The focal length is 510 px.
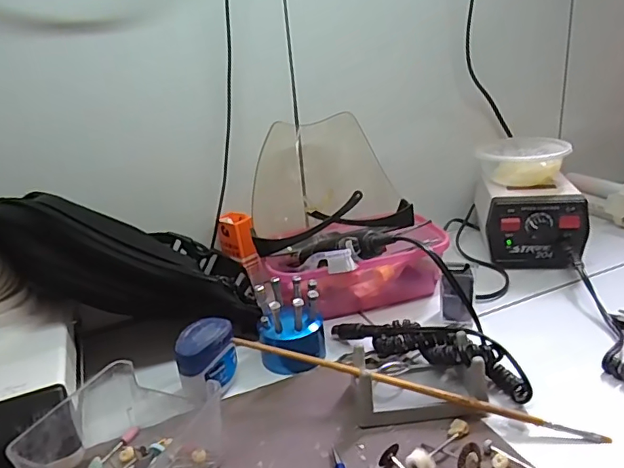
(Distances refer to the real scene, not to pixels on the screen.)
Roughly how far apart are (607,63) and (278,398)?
2.798 ft

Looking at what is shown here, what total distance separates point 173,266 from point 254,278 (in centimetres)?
12.6

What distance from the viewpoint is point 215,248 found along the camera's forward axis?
0.548 metres

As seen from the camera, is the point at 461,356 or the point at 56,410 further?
the point at 461,356

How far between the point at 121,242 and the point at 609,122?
0.845 meters

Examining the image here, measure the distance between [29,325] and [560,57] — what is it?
0.715m

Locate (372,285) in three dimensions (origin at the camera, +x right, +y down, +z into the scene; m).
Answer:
(0.062, 0.052, 0.520)

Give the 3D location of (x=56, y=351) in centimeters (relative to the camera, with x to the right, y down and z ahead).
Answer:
(-19.4, 8.9, 38.5)

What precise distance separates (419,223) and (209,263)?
0.235m

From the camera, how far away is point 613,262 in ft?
2.242

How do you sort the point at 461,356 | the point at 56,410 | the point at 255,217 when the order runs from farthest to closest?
the point at 255,217
the point at 461,356
the point at 56,410

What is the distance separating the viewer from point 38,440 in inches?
12.47

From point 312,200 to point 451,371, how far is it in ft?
0.828

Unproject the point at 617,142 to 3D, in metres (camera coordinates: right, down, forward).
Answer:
(0.525, -0.157, 0.881)

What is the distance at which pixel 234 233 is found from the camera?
21.19 inches

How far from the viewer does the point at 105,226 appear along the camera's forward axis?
1.373ft

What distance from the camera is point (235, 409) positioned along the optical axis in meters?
0.402

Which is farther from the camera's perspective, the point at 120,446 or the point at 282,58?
the point at 282,58

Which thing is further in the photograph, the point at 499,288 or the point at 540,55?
the point at 540,55

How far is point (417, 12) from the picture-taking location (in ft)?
2.024

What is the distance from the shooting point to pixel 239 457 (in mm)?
357

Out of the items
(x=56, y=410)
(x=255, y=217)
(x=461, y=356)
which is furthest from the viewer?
(x=255, y=217)

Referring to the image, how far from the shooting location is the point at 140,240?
434 mm
